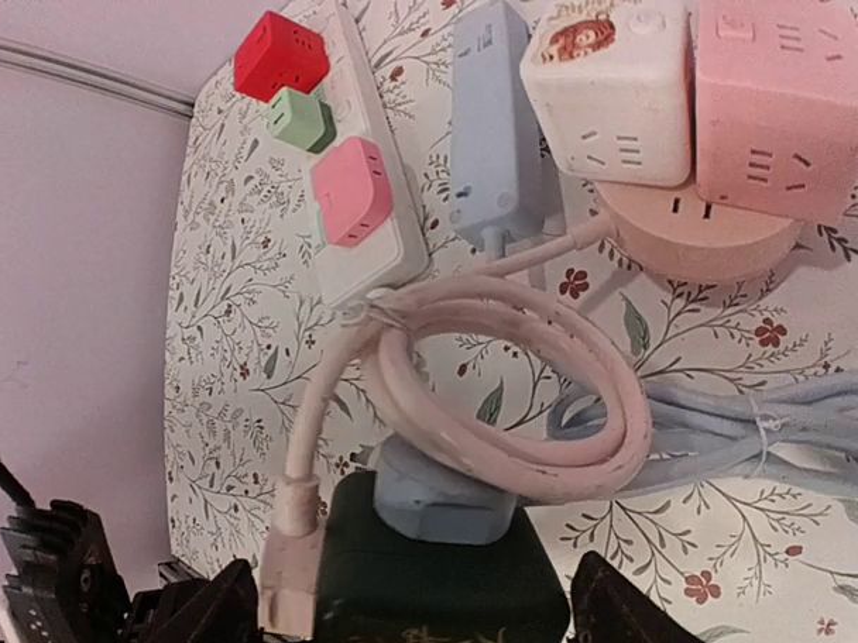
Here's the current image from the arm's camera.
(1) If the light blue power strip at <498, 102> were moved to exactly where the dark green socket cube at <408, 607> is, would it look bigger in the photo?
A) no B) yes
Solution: B
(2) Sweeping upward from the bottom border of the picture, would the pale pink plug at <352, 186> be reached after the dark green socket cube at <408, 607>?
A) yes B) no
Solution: A
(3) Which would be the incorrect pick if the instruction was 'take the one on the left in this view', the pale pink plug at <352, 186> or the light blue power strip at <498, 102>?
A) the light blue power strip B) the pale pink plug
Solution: A
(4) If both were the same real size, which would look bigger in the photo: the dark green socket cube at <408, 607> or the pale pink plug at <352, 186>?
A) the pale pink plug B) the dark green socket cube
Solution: B
